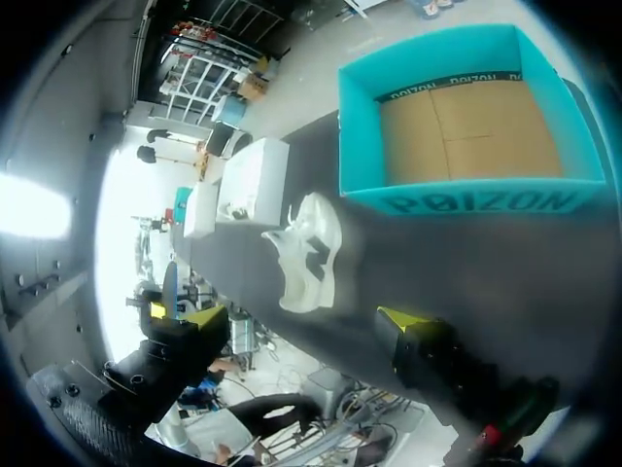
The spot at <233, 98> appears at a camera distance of 304 cm.
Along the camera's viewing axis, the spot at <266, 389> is 197 cm out.
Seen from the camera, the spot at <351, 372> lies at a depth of 41 cm.
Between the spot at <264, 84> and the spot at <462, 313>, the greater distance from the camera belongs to the spot at <264, 84>.
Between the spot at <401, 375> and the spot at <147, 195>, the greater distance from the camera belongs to the spot at <147, 195>.
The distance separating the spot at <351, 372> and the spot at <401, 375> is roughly 44 cm.
